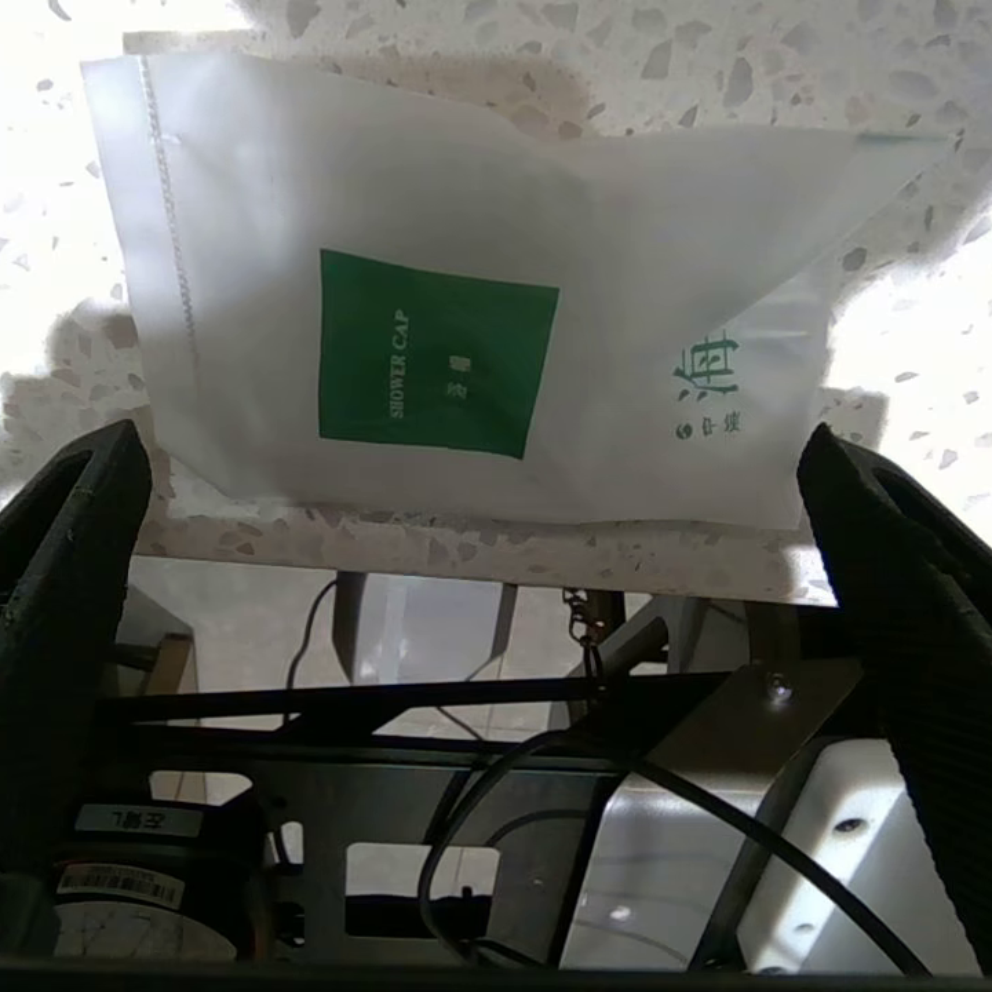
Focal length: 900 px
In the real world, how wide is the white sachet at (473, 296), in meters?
0.057 m
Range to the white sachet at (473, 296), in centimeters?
12.0 cm
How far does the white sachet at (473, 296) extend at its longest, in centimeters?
9.9 cm
